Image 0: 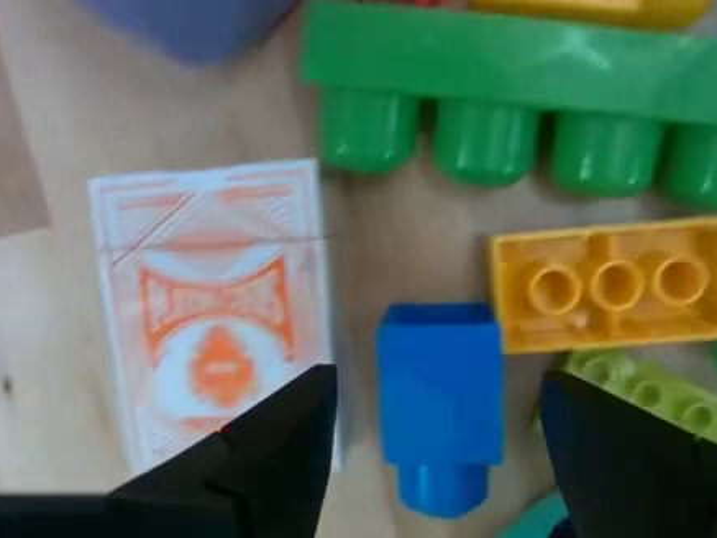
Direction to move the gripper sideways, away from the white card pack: right.
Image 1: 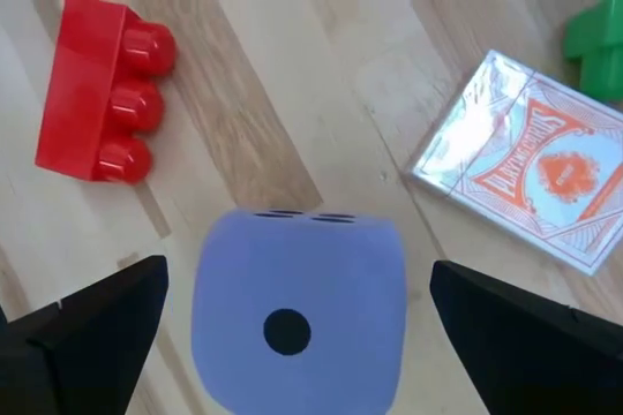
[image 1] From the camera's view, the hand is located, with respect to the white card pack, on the left.
